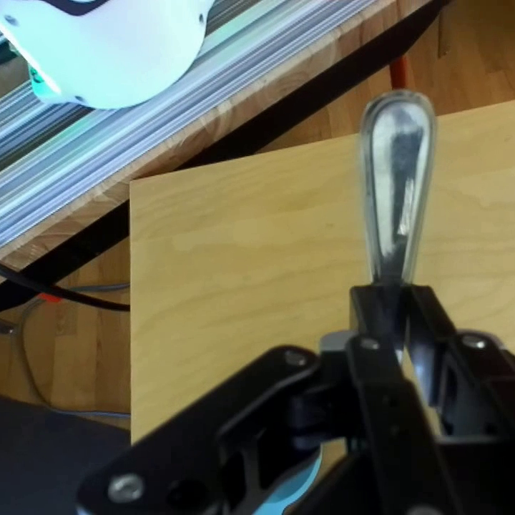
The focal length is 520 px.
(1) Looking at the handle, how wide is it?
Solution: Just about 2.0 centimeters.
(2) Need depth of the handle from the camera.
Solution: Close to 16.0 centimeters.
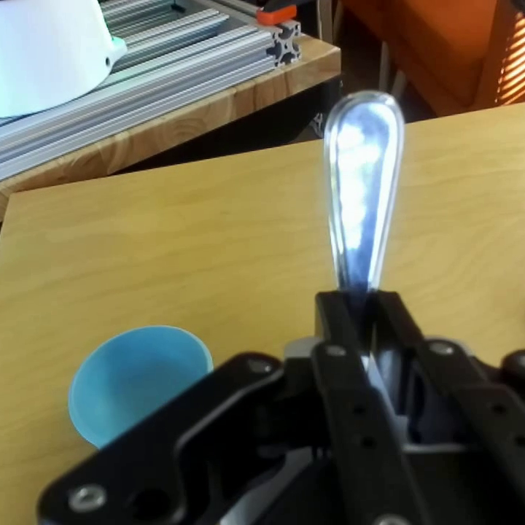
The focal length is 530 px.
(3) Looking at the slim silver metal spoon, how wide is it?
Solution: Just about 2.0 centimeters.
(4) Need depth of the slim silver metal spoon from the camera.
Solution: Close to 15.8 centimeters.
